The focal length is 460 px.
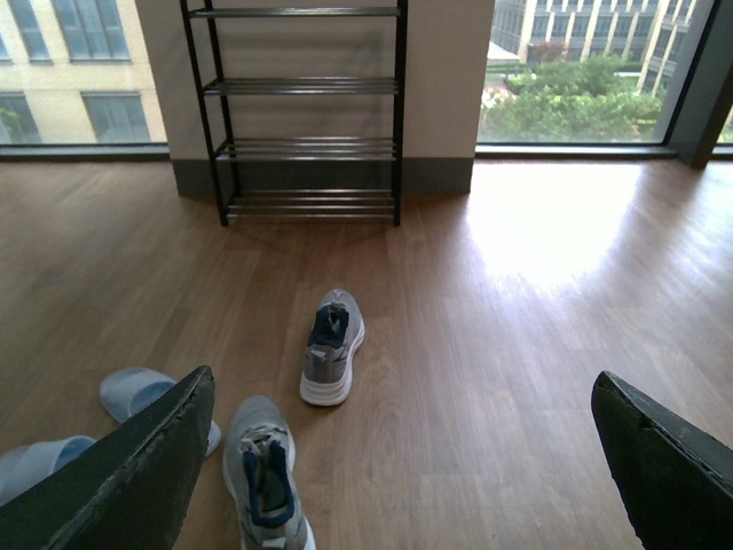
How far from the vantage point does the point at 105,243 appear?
1.158 meters

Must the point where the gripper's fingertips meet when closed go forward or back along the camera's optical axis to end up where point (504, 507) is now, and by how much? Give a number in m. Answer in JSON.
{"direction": "forward", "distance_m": 0.504}

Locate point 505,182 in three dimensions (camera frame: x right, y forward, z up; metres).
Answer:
(0.475, 1.558, 0.334)

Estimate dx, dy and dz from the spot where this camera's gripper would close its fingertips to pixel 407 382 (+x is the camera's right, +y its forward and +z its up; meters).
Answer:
(0.061, 0.683, -0.152)

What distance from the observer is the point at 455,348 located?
0.853m

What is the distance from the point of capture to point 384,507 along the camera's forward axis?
60.3cm

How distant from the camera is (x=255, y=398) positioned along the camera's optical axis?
2.319 feet

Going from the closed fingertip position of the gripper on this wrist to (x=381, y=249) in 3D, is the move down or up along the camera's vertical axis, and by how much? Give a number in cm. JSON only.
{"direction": "up", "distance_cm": 10.2}

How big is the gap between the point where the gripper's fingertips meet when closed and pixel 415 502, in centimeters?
58.1

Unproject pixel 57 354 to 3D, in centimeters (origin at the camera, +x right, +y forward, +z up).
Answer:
(-55.9, 81.8, -13.5)

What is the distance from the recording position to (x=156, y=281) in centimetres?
101.9

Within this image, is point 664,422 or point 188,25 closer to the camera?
point 664,422

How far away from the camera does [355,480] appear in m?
0.632

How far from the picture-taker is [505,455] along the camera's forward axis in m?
0.666

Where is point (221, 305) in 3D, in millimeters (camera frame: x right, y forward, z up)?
(-303, 952, -52)

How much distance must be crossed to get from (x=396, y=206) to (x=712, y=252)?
2.751ft

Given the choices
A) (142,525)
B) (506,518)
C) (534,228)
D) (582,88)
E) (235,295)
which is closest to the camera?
(142,525)

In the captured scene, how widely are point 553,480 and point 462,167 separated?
0.987 metres

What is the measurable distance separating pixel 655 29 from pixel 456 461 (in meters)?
1.656

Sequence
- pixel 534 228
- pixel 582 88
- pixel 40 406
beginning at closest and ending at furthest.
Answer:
pixel 40 406
pixel 534 228
pixel 582 88

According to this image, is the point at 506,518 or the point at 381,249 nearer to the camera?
the point at 506,518

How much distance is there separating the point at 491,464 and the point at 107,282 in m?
0.878

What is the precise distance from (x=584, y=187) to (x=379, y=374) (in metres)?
1.134

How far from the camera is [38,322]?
88.8 cm

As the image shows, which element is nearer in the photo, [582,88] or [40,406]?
[40,406]

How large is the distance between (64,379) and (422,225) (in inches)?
35.53

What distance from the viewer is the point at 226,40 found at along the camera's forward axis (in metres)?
1.172
